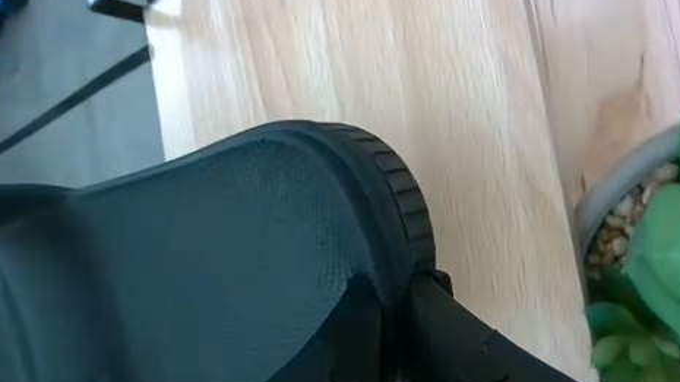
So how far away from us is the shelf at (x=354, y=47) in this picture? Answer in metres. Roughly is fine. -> It's roughly 0.18 m from the lens.
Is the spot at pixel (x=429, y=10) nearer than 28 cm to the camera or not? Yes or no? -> yes
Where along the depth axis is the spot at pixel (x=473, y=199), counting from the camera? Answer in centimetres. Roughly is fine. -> Roughly 16 cm from the viewpoint.
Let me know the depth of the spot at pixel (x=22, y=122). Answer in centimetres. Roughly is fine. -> Roughly 296 cm.
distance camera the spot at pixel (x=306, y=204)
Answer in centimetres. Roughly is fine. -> 12 cm.
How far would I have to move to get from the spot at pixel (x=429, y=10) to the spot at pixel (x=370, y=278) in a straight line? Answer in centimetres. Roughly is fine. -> It comes to 11 cm.
